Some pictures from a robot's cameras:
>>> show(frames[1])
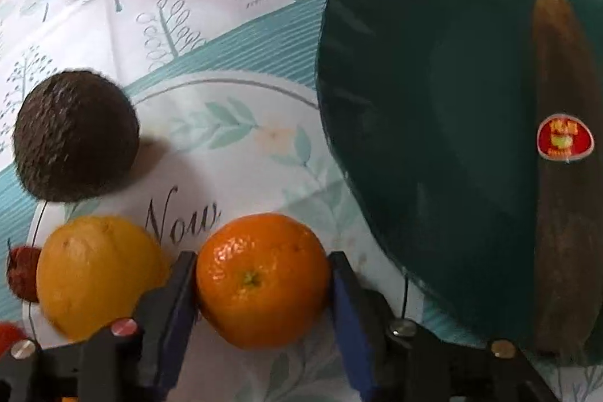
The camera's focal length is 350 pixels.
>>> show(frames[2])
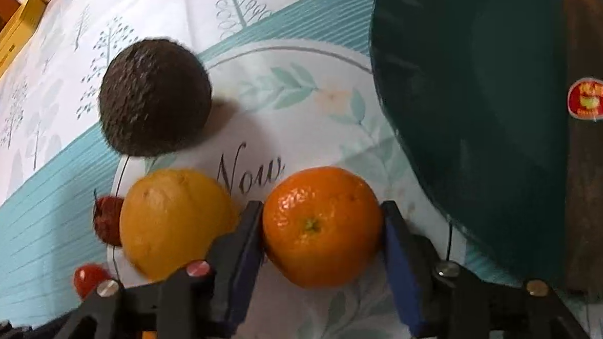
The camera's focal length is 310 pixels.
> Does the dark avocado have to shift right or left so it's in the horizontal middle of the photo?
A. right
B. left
A
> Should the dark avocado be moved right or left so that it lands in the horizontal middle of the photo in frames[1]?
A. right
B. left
A
